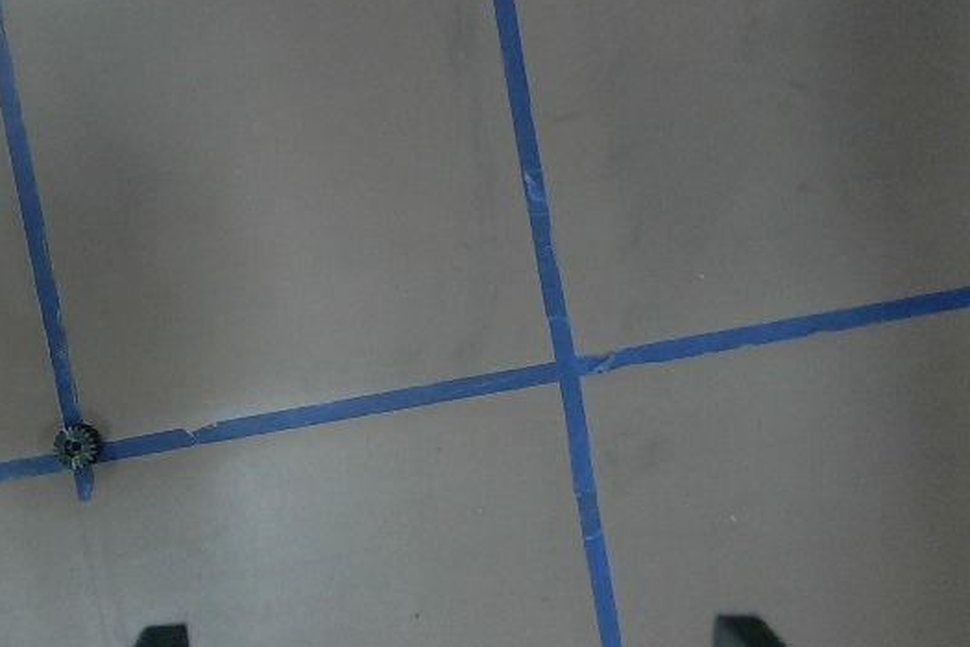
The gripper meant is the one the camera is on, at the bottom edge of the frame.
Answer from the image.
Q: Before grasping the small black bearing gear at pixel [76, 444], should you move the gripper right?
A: No
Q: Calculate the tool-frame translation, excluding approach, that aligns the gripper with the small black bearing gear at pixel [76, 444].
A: Left by 0.164 metres and down by 0.028 metres
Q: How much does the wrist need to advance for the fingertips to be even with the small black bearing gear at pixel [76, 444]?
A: 0.262 metres
